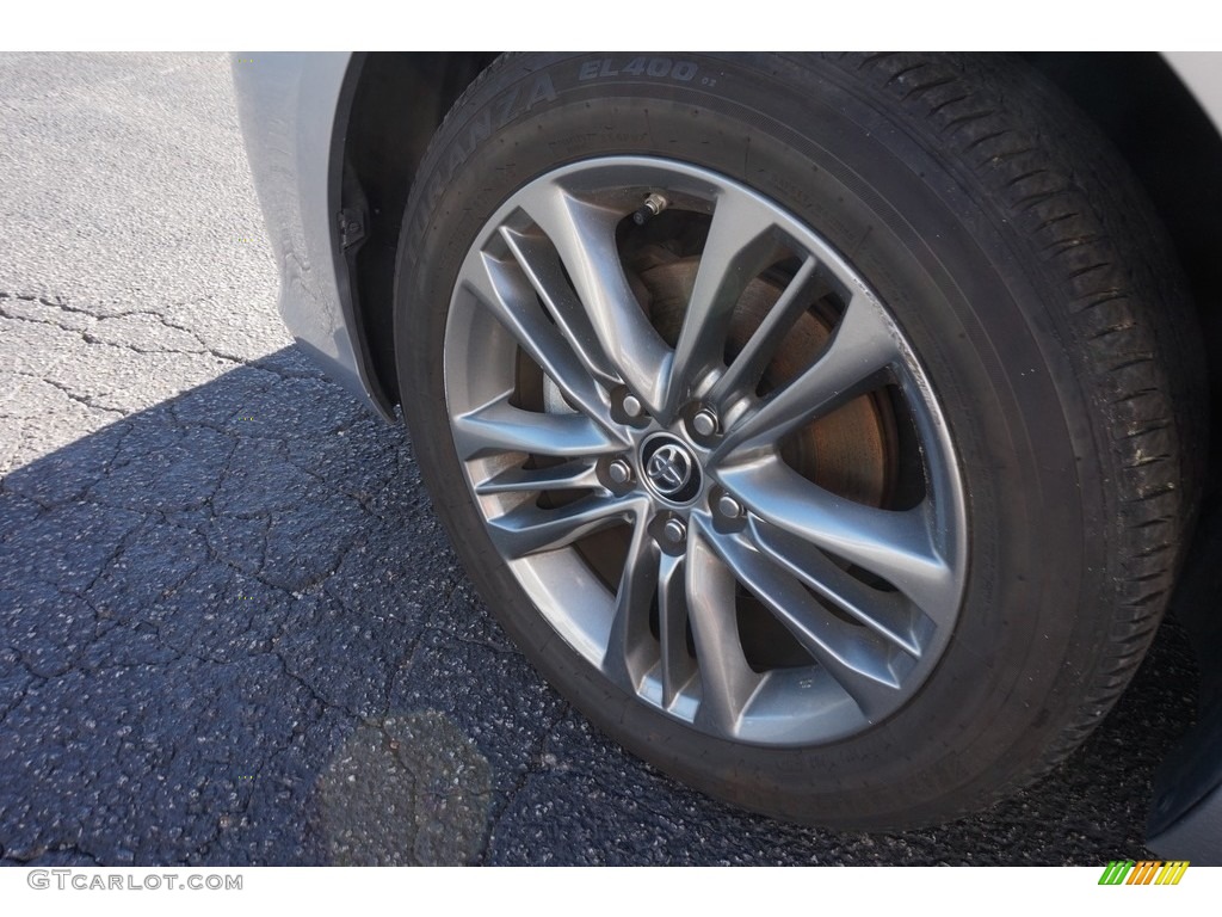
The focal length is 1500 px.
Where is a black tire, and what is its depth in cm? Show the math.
Position in the image: (981, 328)
Edges: (627, 60), (1122, 683)
Apparent span = √((1122 − 627)² + (683 − 60)²) = 796 px
Actual span ≈ 50.9 cm
Depth = focal length × actual span / apparent span = 1500 × 50.9 / 796 = 95.9 cm
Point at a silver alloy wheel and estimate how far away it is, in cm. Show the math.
Position in the image: (698, 455)
Edges: (517, 191), (878, 719)
Apparent span = √((878 − 517)² + (719 − 191)²) = 640 px
Actual span ≈ 47.5 cm
Depth = focal length × actual span / apparent span = 1500 × 47.5 / 640 = 111.3 cm
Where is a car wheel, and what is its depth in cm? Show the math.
Position in the image: (800, 416)
Edges: (451, 116), (1123, 684)
Apparent span = √((1123 − 451)² + (684 − 116)²) = 880 px
Actual span ≈ 61.7 cm
Depth = focal length × actual span / apparent span = 1500 × 61.7 / 880 = 105.2 cm
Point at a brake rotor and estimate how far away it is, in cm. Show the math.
Position in the image: (825, 439)
Edges: (652, 246), (892, 482)
Apparent span = √((892 − 652)² + (482 − 246)²) = 337 px
Actual span ≈ 25.1 cm
Depth = focal length × actual span / apparent span = 1500 × 25.1 / 337 = 111.7 cm
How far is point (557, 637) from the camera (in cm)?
125.4
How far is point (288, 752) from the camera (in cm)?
127.3
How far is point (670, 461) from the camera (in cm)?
112.4
